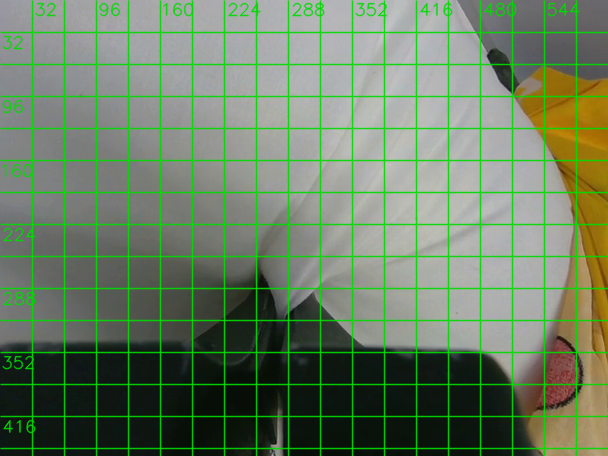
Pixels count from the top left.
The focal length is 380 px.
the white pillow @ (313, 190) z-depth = 5.0 inches
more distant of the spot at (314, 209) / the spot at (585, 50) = the spot at (585, 50)
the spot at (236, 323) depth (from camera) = 3.5 inches
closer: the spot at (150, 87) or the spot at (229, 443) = the spot at (229, 443)
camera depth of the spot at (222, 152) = 4.6 inches
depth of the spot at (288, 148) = 4.8 inches
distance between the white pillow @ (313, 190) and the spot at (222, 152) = 1.3 inches
